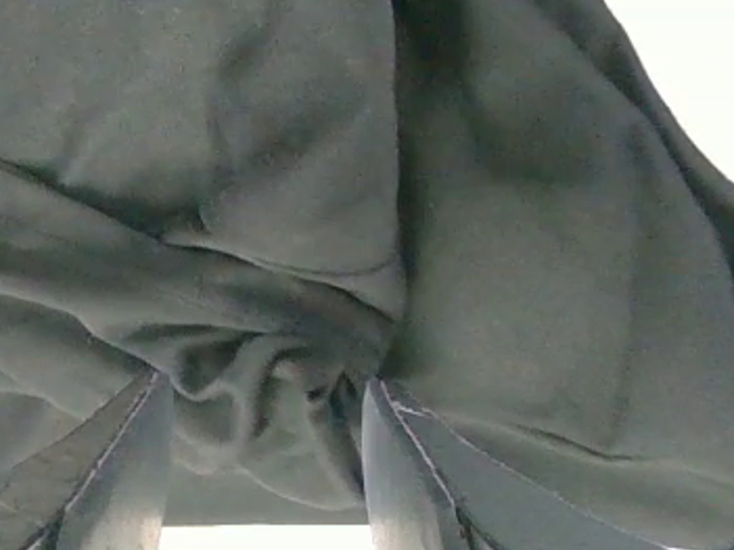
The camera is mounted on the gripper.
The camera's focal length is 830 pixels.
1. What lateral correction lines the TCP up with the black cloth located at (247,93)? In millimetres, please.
Left 4 mm.
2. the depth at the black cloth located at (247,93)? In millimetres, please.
167 mm.
